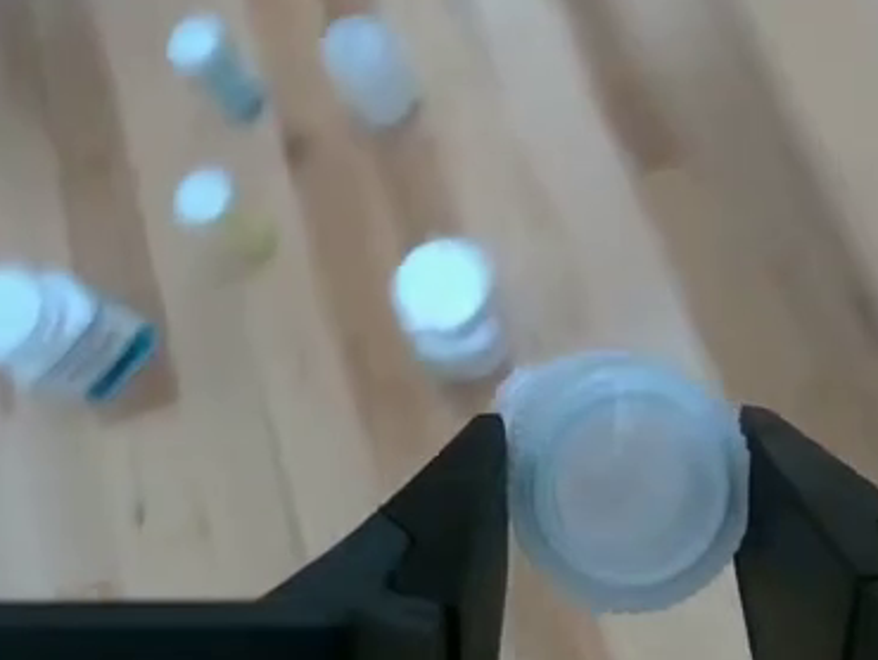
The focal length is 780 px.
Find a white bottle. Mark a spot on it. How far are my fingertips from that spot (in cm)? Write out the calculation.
Where the fingertips would meet: at (596, 449), depth ~ 10.9 cm
White bottle: at (65, 338), depth ~ 35.0 cm
Forward = object depth - fingertip depth = 35.0 - 10.9 = 24.1 cm
Right of the fingertips ~ -21.9 cm
Down from the fingertips ~ -0.9 cm
Total distance = sqrt(forward**2 + right**2 + down**2) = sqrt(24.1**2 + (-21.9)**2 + (-0.9)**2) = 32.6 cm
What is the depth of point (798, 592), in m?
0.072
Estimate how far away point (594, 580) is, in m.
0.098
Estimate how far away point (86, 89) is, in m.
0.464
